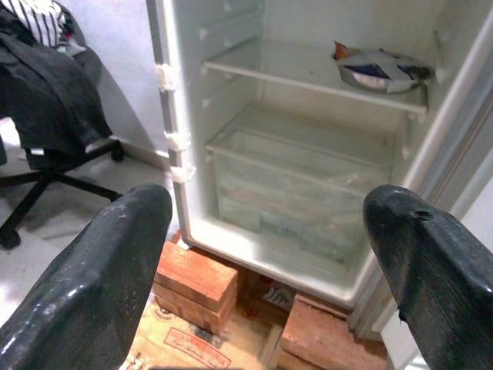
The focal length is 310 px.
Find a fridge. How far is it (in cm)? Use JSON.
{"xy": [271, 183], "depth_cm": 66.4}
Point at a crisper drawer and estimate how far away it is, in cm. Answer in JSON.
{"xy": [298, 192], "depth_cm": 64.7}
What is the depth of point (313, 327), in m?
0.652
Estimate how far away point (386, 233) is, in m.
0.087
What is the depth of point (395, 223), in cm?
8.2
